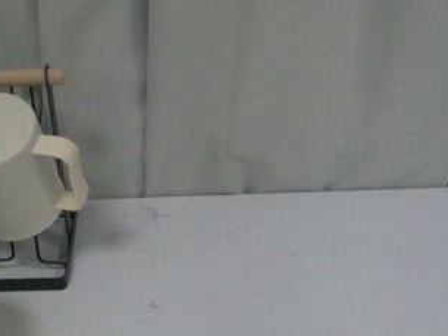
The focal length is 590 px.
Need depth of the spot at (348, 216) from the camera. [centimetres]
62.1 cm
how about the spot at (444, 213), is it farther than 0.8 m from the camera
no
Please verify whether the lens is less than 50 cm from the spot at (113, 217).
no
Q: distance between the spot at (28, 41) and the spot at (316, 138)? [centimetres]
29.7 cm
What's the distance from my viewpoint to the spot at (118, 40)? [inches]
20.4 in
